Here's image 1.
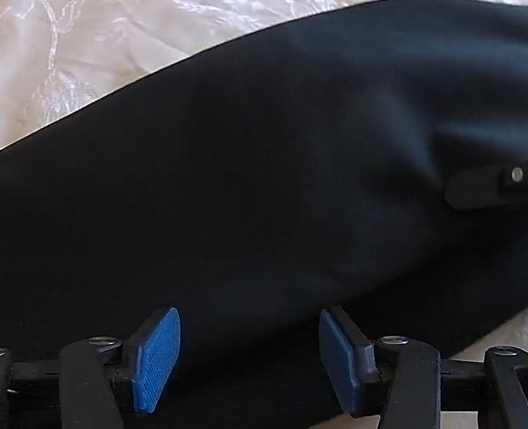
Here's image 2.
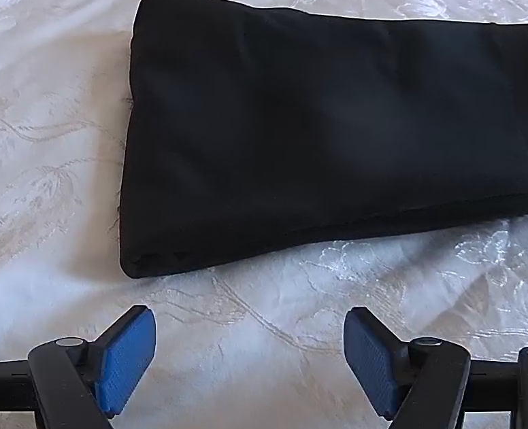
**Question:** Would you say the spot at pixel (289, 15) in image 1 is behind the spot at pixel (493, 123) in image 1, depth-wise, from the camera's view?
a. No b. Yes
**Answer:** b

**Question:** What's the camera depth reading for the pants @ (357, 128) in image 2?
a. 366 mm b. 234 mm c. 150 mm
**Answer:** b

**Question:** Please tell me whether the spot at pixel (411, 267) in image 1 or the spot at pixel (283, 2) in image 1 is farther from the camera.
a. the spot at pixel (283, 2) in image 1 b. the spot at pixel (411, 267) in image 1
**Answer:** a

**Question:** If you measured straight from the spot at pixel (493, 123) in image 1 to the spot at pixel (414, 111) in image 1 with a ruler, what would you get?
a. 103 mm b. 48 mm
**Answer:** b

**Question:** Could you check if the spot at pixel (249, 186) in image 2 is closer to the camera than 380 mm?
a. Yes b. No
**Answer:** a

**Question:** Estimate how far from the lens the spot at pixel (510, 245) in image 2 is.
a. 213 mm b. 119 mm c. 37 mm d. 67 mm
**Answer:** a

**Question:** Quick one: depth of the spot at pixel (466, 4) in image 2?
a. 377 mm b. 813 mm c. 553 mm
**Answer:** a

